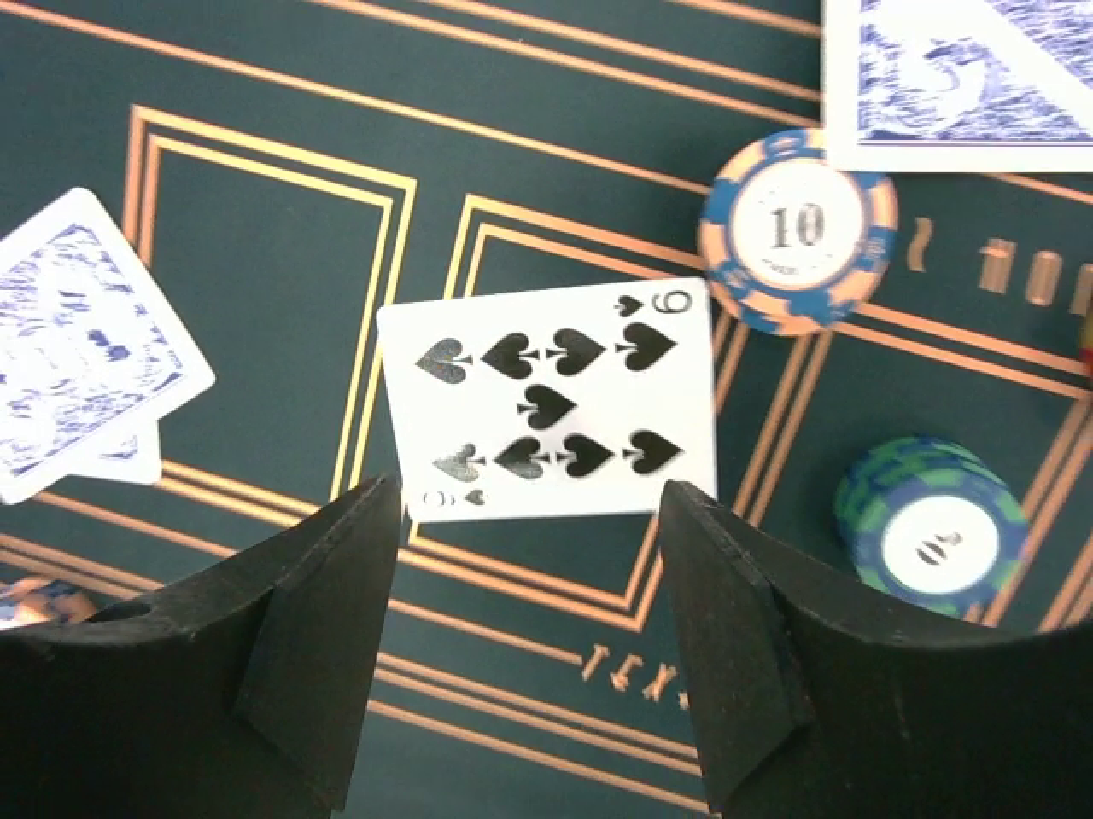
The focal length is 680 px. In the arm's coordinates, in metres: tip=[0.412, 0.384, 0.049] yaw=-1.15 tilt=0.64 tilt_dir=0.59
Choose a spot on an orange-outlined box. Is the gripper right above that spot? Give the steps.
Orange-outlined box: pixel (533, 584)
Where the gripper would land: (549, 441)
Error right in the picture ≈ -0.005 m
Error up in the picture ≈ -0.045 m
Picture right, in the arm's axes = (cos(yaw), sin(yaw)) = (cos(-1.15), sin(-1.15)) = (0.408, -0.913)
Picture up, in the arm's axes = (-sin(yaw), cos(yaw)) = (0.913, 0.408)
Move = error right × picture right + error up × picture up = -0.005 × (0.408, -0.913) + (-0.045) × (0.913, 0.408) = (-0.043, -0.014) m
New position = tip + move = (0.412, 0.384) + (-0.043, -0.014) = (0.369, 0.370) m
Length of the move = √((-0.043)² + (-0.014)²) = 0.045 m
Lined up (within 0.02 m)? 0.045 ≥ 0.02, so no
